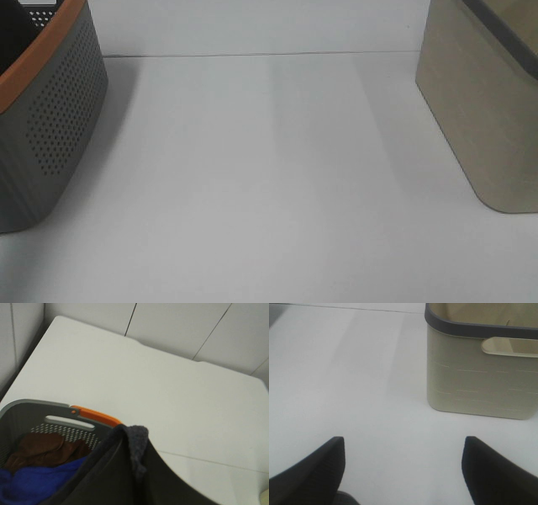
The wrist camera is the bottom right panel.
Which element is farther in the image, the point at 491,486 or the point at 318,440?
the point at 318,440

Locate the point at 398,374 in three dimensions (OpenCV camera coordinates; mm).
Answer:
(-11, -52, 484)

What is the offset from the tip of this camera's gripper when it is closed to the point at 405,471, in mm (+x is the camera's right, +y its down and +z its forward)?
(3, 91, 227)

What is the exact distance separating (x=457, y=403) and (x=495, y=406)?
0.065 m

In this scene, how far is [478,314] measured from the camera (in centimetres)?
55.9

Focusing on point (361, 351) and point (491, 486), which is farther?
point (361, 351)

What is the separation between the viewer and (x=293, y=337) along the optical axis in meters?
0.570

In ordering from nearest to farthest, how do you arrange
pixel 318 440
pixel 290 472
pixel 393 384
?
pixel 290 472 < pixel 318 440 < pixel 393 384

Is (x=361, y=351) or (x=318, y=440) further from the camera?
(x=361, y=351)

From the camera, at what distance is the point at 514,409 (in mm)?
379

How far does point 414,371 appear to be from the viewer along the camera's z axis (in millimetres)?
491

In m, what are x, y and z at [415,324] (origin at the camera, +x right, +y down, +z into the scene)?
(0.033, -0.207, 0.606)

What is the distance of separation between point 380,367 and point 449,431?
22.2 cm

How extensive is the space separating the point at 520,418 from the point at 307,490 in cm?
41.2

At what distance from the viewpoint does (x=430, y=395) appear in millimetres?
401

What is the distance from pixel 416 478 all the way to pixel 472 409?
163 mm

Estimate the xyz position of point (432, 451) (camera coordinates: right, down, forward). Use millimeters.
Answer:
(50, 96, 367)

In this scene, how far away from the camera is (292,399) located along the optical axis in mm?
441

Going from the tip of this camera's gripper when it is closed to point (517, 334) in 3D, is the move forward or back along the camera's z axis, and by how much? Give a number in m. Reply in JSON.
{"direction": "forward", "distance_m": 0.143}

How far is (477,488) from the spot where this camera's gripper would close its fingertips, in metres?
0.042

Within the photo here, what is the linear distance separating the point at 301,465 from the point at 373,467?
0.282m

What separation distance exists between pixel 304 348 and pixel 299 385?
5.07 inches

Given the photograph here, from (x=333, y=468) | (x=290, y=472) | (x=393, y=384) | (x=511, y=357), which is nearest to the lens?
(x=290, y=472)

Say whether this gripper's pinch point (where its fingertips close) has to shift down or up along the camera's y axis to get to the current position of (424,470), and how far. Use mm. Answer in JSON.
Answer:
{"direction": "down", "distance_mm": 90}

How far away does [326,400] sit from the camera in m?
0.438

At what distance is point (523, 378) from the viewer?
0.317 meters

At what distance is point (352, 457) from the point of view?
364mm
